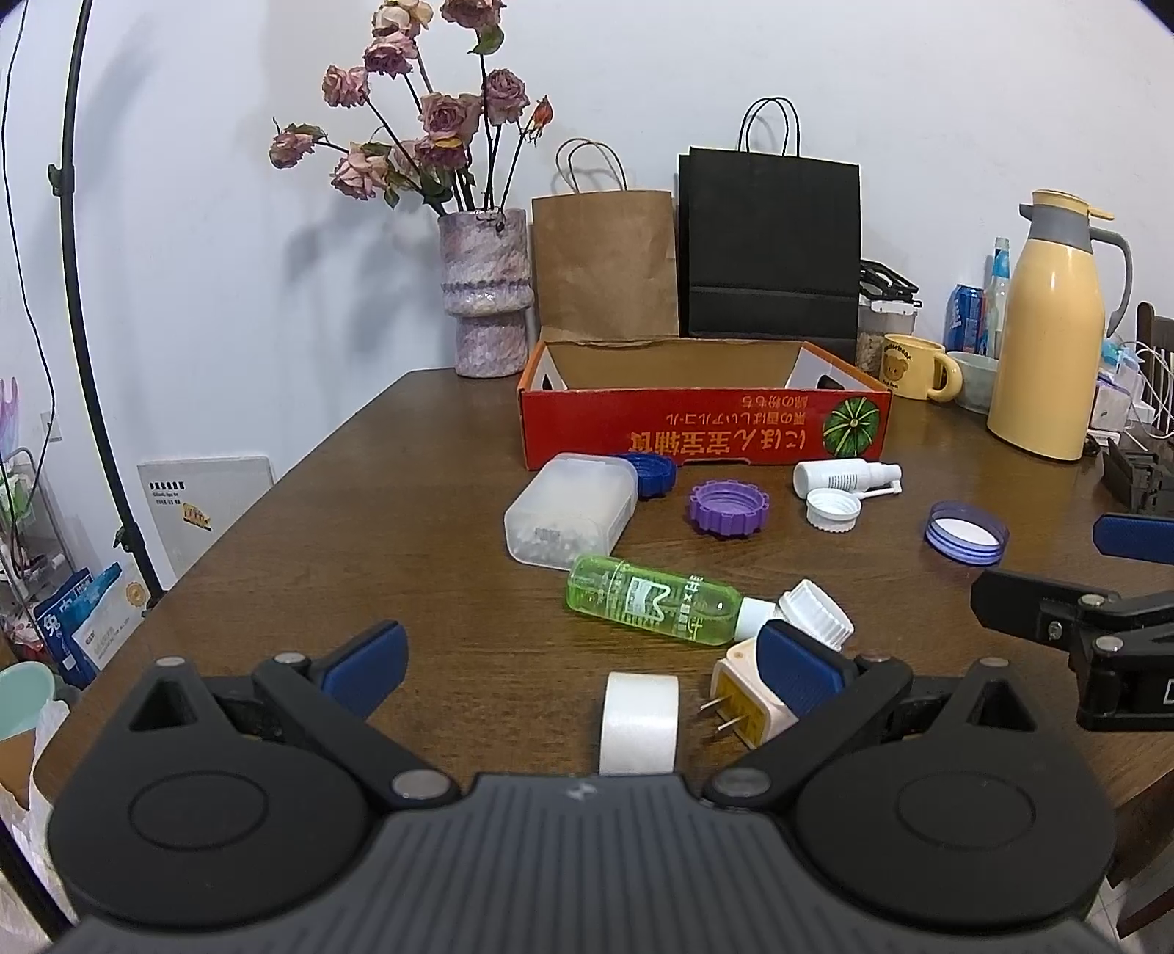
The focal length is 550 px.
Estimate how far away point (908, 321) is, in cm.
70.7
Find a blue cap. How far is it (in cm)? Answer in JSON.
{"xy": [658, 472], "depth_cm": 41.6}
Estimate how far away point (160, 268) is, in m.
0.793
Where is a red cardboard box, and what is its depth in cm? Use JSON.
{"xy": [682, 398], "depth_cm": 43.6}
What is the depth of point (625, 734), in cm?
17.4
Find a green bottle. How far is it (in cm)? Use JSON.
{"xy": [682, 607], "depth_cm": 25.8}
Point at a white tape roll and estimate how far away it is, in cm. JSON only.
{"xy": [637, 740], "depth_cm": 17.3}
